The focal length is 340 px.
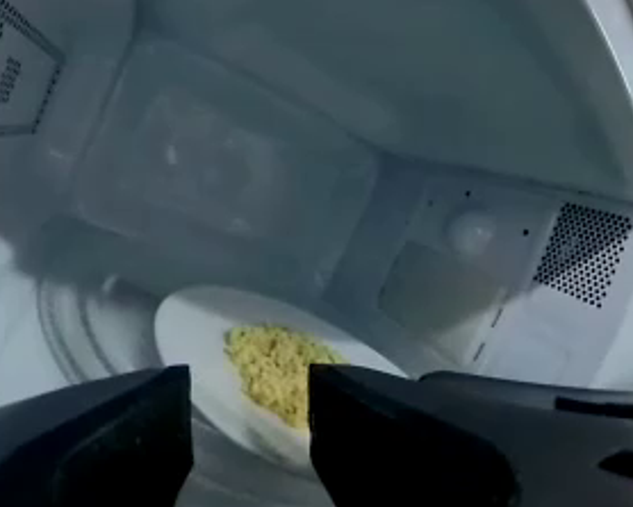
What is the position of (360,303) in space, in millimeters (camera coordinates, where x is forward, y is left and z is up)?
(346, -44, -50)

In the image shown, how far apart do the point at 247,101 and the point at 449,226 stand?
211mm

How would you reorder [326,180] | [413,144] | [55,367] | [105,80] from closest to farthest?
[55,367], [105,80], [413,144], [326,180]

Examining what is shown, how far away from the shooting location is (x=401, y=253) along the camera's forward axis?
32.0 cm

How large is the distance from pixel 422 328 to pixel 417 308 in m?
0.018

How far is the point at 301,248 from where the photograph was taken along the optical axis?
14.64 inches

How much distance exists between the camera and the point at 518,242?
235 mm

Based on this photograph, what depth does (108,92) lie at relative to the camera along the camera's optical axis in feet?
0.731

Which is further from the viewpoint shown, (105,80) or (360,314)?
(360,314)

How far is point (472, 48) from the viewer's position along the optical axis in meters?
0.119

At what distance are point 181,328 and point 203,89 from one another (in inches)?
8.74

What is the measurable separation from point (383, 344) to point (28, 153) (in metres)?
0.313

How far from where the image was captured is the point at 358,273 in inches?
14.16

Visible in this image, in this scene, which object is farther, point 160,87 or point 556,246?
point 160,87

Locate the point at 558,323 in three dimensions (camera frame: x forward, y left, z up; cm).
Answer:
(20.1, -15.2, -4.7)

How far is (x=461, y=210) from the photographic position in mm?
280

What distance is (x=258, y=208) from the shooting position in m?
0.337

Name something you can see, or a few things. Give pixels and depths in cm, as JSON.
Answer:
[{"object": "white plate", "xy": [212, 330], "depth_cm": 16.2}]
